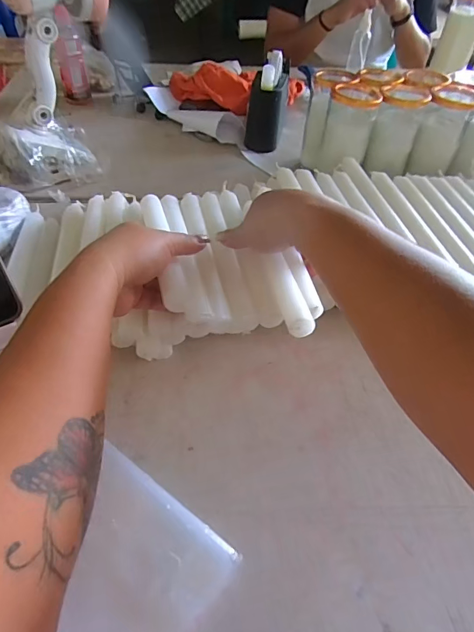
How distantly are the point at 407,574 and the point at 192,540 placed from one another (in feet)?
0.524

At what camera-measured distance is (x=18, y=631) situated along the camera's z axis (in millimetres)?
166

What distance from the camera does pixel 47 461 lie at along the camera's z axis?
0.198m

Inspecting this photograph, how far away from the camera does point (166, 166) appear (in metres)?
0.712

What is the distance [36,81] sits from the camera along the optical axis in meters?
0.571

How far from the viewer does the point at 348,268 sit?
10.70 inches

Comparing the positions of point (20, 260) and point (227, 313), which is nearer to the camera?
point (227, 313)

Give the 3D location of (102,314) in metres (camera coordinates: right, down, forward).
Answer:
(-0.091, -0.001, 0.273)

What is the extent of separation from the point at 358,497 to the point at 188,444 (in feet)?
0.487

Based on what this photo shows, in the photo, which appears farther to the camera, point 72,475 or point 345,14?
point 345,14

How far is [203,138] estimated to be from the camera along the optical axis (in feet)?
2.478

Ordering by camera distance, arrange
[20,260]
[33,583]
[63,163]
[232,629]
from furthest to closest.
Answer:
1. [63,163]
2. [20,260]
3. [232,629]
4. [33,583]

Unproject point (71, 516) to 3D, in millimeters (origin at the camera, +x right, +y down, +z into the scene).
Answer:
(-82, 99, 200)

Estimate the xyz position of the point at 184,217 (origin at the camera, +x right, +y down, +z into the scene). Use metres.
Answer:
(-0.058, -0.109, 0.444)

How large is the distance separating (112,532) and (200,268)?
0.748 feet

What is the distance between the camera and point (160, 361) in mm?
408

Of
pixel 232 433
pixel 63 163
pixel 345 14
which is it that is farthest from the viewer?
pixel 345 14

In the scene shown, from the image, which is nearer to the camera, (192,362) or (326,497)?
(326,497)

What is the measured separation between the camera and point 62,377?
0.763 feet

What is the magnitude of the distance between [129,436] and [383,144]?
1.810 ft

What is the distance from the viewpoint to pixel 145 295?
0.367 metres

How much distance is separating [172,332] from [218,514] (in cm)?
16.5

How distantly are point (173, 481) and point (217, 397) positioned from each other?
0.286 ft
